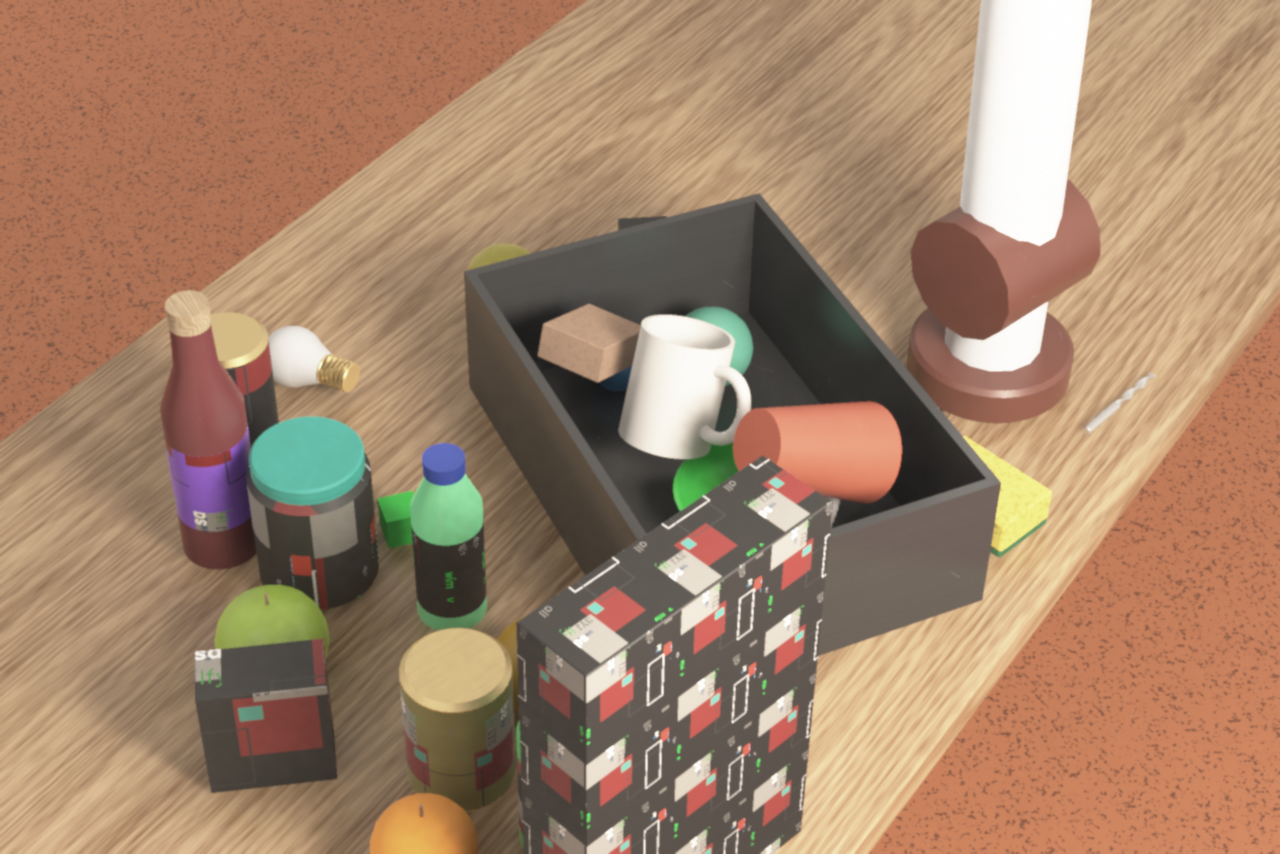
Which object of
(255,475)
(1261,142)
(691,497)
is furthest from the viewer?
(1261,142)

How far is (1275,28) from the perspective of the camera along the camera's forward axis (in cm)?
229.8

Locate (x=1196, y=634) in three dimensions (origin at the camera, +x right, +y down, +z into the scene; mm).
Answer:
(668, 249, 2735)

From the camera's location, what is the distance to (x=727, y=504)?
4.349 feet

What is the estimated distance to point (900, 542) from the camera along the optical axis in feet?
5.282

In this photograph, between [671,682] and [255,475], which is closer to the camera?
[671,682]

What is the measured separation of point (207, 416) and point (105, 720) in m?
0.224

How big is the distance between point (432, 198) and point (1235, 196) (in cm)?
73.2

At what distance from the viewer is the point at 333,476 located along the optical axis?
1609 millimetres

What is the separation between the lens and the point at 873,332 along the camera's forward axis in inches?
68.51

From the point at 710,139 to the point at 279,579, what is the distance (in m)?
0.695

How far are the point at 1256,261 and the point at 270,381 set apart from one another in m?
0.875

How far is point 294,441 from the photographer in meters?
1.636

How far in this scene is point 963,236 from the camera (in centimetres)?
175.3

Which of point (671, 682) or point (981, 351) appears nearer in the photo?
point (671, 682)

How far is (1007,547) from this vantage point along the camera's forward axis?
5.678 feet

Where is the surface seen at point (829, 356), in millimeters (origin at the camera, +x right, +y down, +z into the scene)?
(151, -56, 1813)
